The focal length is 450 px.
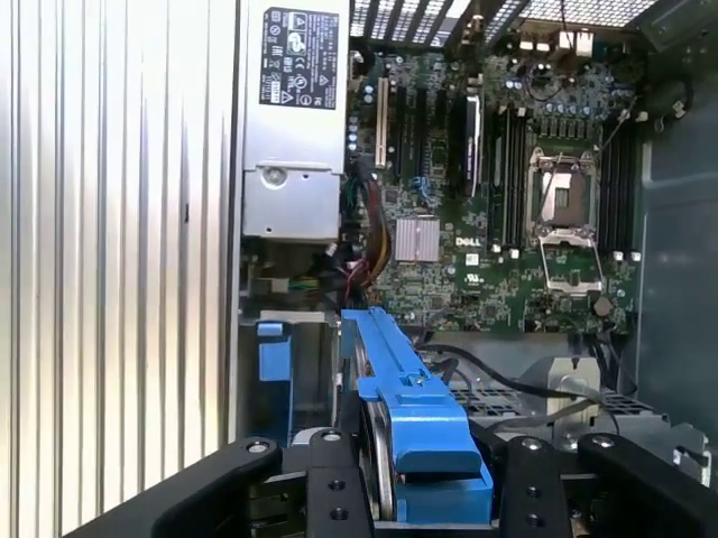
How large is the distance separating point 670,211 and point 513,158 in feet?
0.55

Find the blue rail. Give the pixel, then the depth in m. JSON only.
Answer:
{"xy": [408, 415], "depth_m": 0.108}

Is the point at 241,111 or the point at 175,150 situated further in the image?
the point at 175,150

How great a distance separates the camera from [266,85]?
296 mm

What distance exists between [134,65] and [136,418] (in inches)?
14.46

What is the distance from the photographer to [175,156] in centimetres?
46.2

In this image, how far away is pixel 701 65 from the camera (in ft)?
1.35

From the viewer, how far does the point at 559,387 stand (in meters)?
0.39

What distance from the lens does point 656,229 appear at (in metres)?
0.46

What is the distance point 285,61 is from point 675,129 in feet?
1.31

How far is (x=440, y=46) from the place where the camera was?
448 mm

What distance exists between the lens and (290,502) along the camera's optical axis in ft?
0.33

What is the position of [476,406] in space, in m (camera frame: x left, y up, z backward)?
(-0.109, -0.121, -0.409)

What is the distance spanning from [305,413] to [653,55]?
1.735ft

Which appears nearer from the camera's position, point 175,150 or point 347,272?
point 347,272

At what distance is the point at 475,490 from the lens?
99 millimetres

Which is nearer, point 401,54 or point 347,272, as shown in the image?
point 347,272

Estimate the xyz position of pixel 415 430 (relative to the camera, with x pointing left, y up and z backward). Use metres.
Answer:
(-0.013, -0.036, -0.103)
